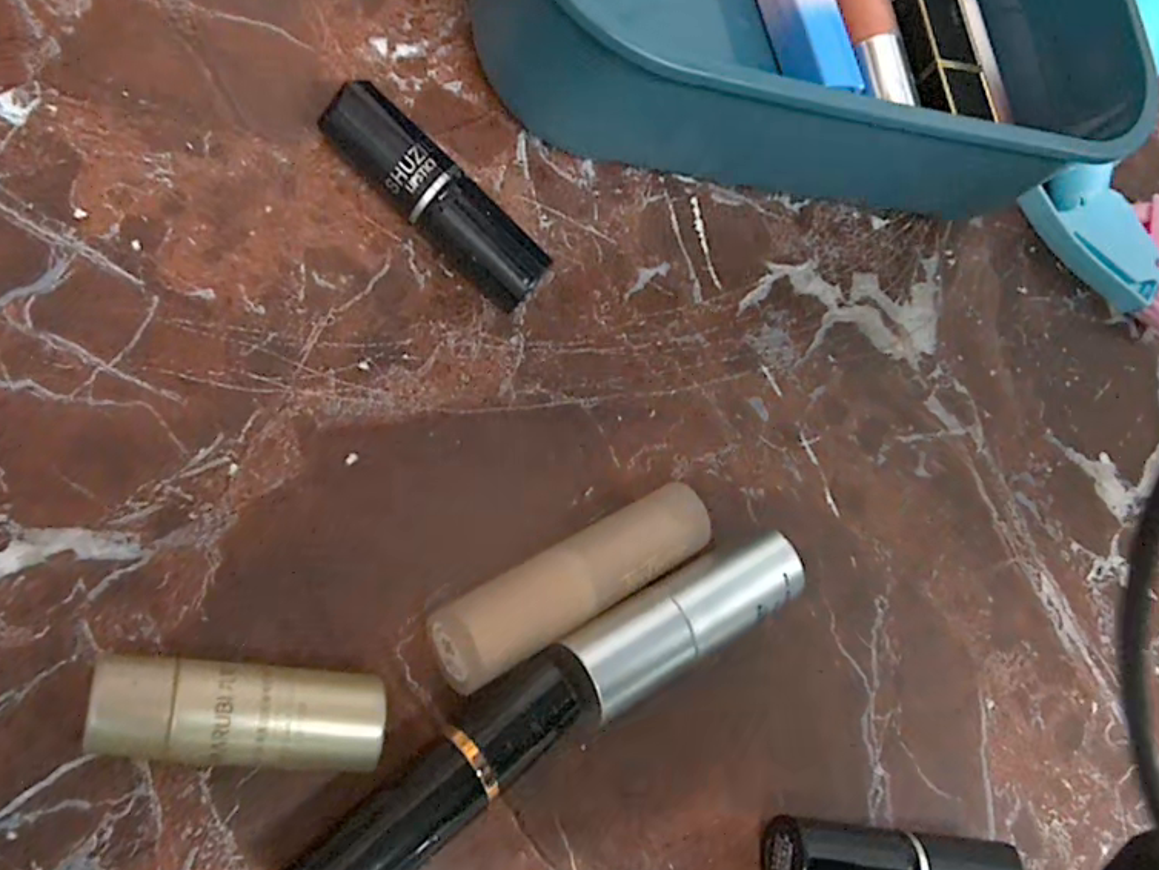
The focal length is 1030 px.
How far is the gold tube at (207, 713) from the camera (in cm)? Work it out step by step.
Real size: about 6.3 cm
Edges: (88, 705), (386, 727)
Apparent size = sqrt((386 - 88)^2 + (727 - 705)^2) = 299 px
Distance from the camera = focal length * real size / apparent size = 1030 * 6.3 / 299 = 21.7 cm
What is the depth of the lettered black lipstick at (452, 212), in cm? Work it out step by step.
Real size: about 7.6 cm
Edges: (333, 95), (533, 291)
Apparent size = sqrt((533 - 333)^2 + (291 - 95)^2) = 280 px
Distance from the camera = focal length * real size / apparent size = 1030 * 7.6 / 280 = 28.0 cm
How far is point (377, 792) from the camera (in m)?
0.236
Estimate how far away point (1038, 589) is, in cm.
35.0
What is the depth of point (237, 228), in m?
0.284
